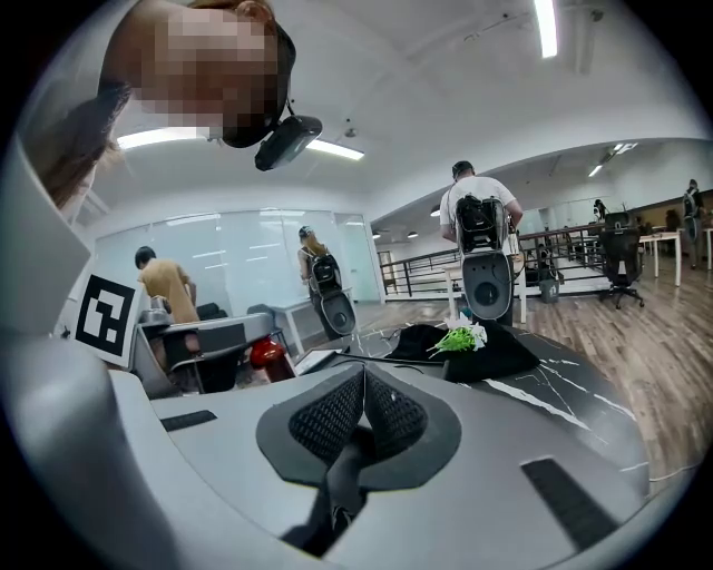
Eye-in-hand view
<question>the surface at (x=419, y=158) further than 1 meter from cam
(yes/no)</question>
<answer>yes</answer>
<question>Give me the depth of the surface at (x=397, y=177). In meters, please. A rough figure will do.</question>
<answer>about 3.37 meters</answer>
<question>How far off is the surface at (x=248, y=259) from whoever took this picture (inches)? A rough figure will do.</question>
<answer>about 96 inches</answer>
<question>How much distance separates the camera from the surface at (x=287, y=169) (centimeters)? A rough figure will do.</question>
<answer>about 288 centimeters</answer>
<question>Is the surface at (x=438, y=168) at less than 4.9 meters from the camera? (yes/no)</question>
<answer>yes</answer>
